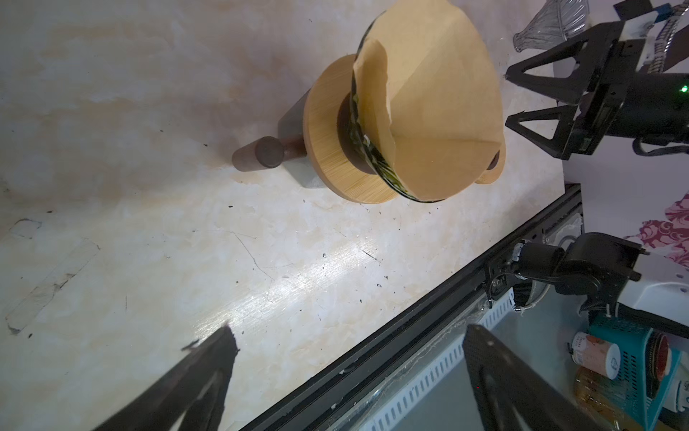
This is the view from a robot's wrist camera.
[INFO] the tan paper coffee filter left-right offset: Right: 6 centimetres
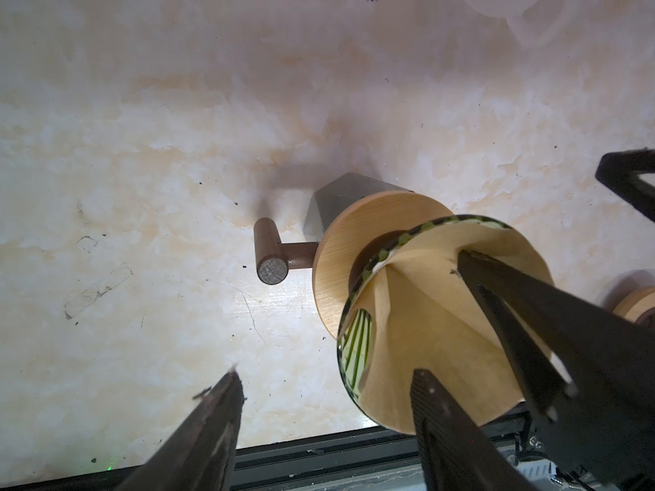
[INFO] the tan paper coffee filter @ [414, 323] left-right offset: Right: 5 centimetres
